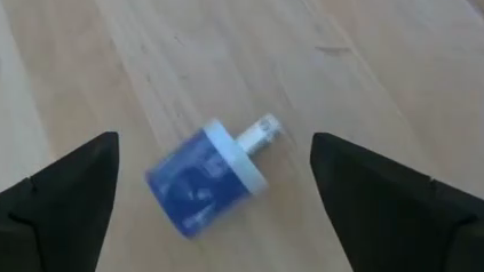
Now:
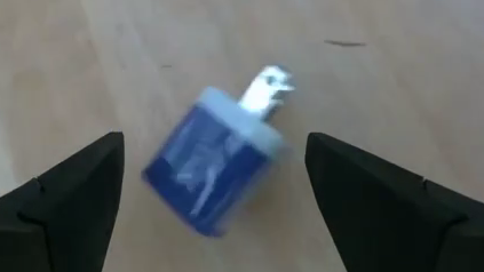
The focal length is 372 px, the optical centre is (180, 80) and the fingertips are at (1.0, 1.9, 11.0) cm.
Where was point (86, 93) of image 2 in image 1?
[118, 104]
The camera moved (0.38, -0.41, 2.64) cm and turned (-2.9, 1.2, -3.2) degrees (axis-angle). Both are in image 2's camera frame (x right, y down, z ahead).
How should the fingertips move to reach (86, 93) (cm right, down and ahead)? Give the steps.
Same point in image 1: (118, 104)
Lens distortion: small
Corrected for the turn = (118, 104) rotated by (2.9, -1.2, 3.2) degrees = (109, 81)
Disparity in x = 109 - 86 = 23 px
Pixels from centre = 109 - 180 = -71 px
Depth = (focal length * move right - pixels from centre * move ahead) / disparity = (372 * 0.38 - (-71) * 2.64) / 23 = (141.36 - (-187.44)) / 23 = 328.8 / 23 = 14.3 cm
Right of the camera = (x - centre x) * depth / focal length = (86 - 180) * 14.3 / 372 = -3.6 cm
Down from the camera = (y - centre y) * depth / focal length = (93 - 80) * 14.3 / 372 = 0.5 cm
Offset = (right, down, depth) - fingertips = (-3.6, 0.5, 14.3) - (1.0, 1.9, 11.0) = (-4.6, -1.4, 3.3) cm
Between the fingers? no
